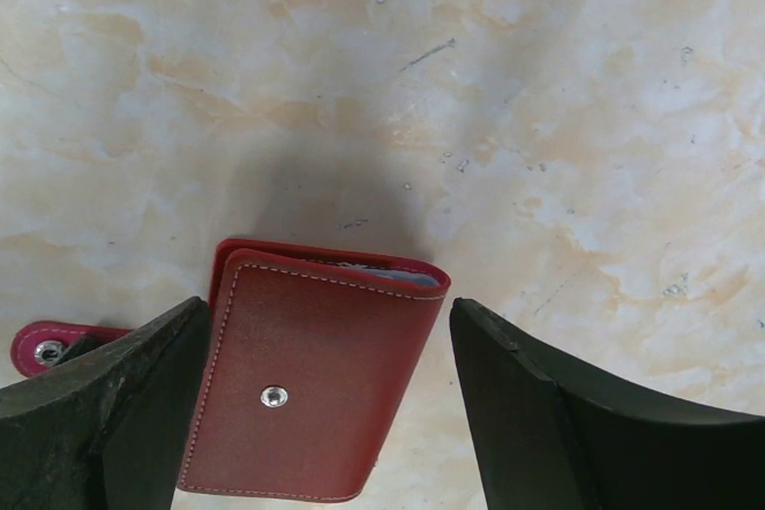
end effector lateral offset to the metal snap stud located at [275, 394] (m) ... left: 0.019
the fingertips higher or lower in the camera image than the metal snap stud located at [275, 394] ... higher
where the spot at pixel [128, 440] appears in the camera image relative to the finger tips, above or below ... below
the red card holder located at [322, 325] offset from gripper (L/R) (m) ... left: 0.003
